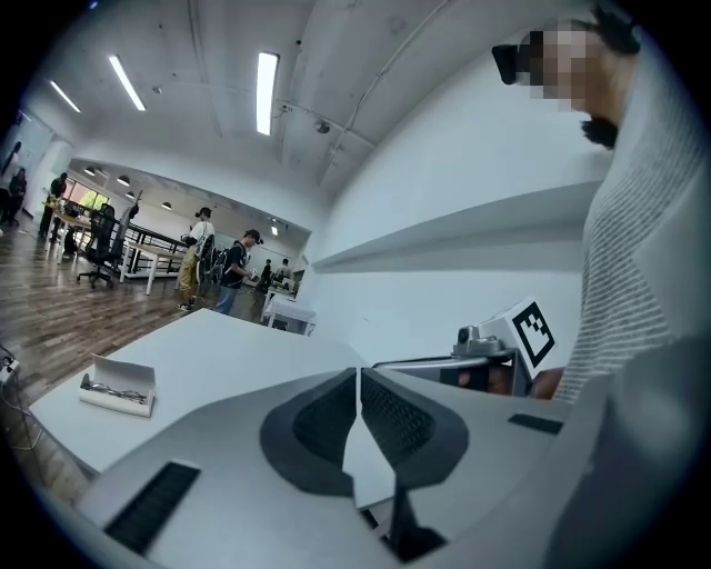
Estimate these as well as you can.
How far is point (504, 320) from where the picture was taken?
Options: 0.3 ft | 0.4 ft

0.4 ft

Guess how far point (331, 226) is from the lens.
Options: 5.0 ft | 12.5 ft | 7.9 ft

7.9 ft

Find the depth of point (326, 241).
Options: 7.9 ft | 37.4 ft | 17.2 ft

7.9 ft

